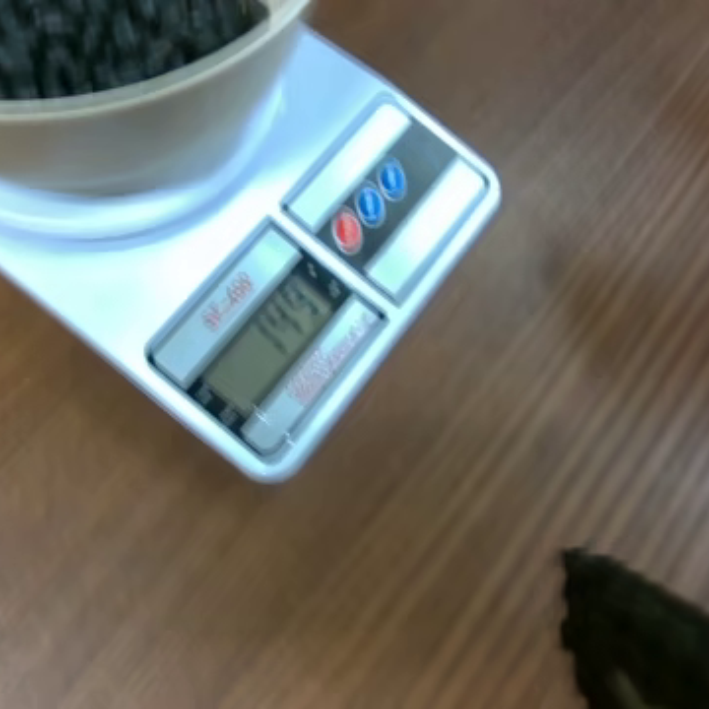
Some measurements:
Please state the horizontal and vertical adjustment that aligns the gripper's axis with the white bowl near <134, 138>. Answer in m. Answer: Left: 0.037 metres; up: 0.051 metres
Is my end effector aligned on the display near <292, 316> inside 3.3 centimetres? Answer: Yes
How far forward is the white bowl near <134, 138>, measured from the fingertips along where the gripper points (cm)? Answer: 9.8 centimetres
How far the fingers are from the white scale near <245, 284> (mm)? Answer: 140 millimetres
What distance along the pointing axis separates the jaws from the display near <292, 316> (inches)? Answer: 5.3 inches
